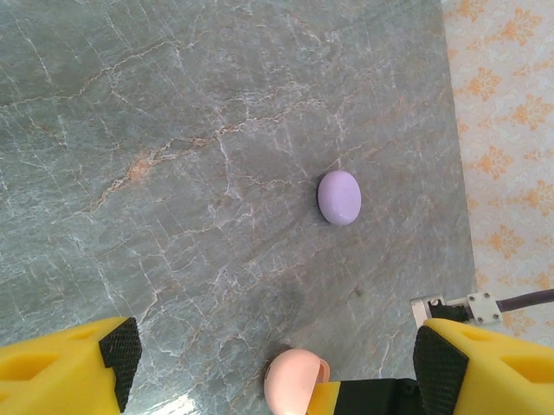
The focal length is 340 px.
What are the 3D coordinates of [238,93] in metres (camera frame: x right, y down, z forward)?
(-0.025, -0.085, 0.252)

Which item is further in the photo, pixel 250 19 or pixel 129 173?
pixel 250 19

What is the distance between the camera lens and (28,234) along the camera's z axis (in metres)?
0.16

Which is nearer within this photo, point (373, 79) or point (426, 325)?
point (426, 325)

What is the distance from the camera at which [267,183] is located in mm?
265

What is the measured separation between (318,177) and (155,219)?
0.521 feet

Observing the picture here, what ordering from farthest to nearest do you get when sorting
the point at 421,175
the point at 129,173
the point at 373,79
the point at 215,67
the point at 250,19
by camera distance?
1. the point at 421,175
2. the point at 373,79
3. the point at 250,19
4. the point at 215,67
5. the point at 129,173

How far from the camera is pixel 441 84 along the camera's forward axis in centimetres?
54.4

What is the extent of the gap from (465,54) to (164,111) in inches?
24.62

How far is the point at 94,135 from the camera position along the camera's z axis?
0.18 meters

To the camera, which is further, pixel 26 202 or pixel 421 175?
pixel 421 175

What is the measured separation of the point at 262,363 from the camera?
246mm

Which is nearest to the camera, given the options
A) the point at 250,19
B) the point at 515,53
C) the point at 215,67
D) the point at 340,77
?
the point at 215,67

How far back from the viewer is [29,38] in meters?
0.16

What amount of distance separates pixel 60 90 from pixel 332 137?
0.751 ft

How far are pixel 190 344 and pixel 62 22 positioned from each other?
0.632 feet

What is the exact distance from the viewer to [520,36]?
1.827 ft

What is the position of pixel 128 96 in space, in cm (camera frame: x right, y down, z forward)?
(-8.3, -6.5, 19.5)

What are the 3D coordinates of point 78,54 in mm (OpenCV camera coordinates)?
(-103, -82, 179)

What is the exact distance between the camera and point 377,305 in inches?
14.16

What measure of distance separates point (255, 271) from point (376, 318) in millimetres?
175

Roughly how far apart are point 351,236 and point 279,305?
0.11 m

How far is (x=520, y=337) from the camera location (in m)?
0.60
